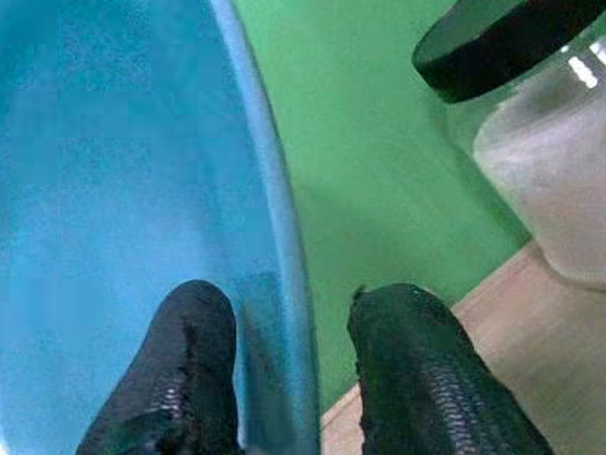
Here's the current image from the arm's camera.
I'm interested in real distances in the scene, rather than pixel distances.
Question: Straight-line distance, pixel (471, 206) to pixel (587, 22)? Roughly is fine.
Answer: roughly 16 centimetres

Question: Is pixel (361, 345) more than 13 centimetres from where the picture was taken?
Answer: No

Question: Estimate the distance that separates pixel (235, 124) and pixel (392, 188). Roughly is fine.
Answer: Best guess: 32 centimetres.

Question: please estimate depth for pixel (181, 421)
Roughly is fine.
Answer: 6 centimetres or so.

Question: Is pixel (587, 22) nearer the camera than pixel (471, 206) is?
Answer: Yes

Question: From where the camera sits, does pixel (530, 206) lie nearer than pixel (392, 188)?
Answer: Yes

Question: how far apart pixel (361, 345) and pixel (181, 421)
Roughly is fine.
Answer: Straight line: 3 centimetres.

